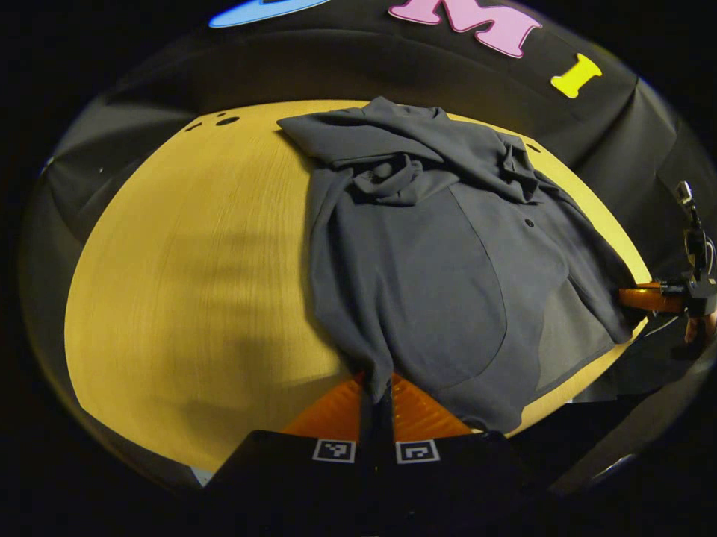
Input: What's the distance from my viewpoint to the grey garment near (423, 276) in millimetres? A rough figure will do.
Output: 189mm.
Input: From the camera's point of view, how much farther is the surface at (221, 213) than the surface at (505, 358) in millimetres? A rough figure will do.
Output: 72mm.
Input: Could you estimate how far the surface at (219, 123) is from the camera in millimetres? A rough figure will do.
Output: 376mm.
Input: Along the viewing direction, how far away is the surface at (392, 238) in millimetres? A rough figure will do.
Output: 207mm.
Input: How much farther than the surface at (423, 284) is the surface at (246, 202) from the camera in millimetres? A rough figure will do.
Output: 45mm.
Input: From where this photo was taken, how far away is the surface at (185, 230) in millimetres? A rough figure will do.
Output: 205mm.
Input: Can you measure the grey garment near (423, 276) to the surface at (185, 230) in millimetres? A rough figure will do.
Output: 246mm.
